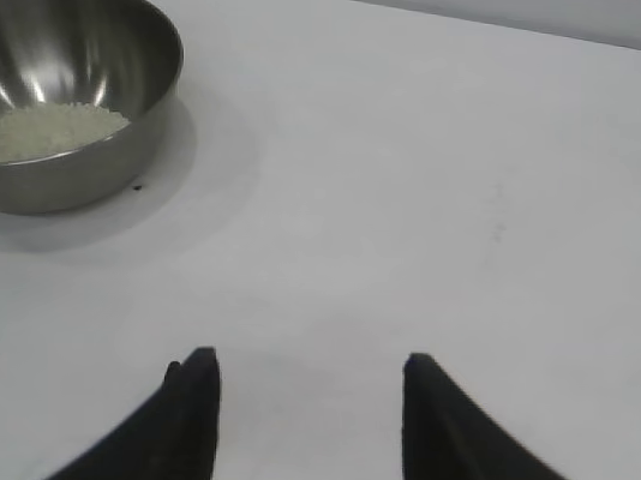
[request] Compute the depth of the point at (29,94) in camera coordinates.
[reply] 42.3 centimeters
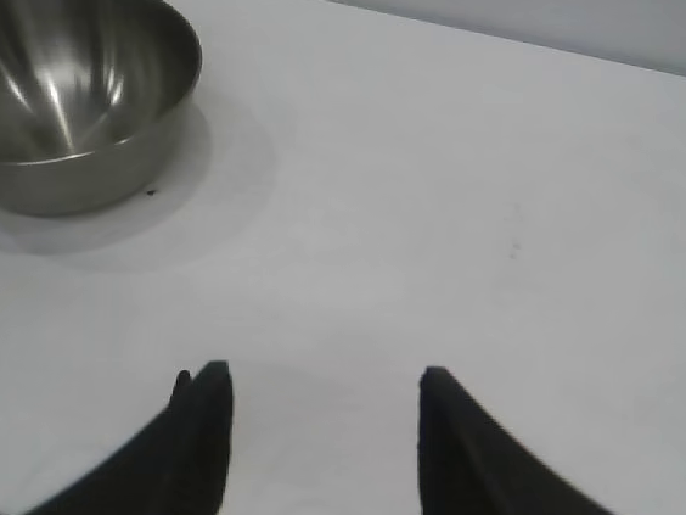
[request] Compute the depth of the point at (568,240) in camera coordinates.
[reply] 40.3 centimeters
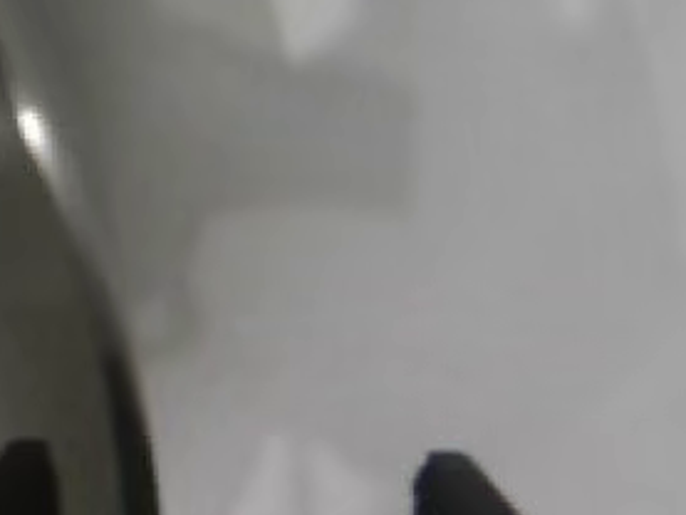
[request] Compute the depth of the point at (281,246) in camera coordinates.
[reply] 18.3 centimeters
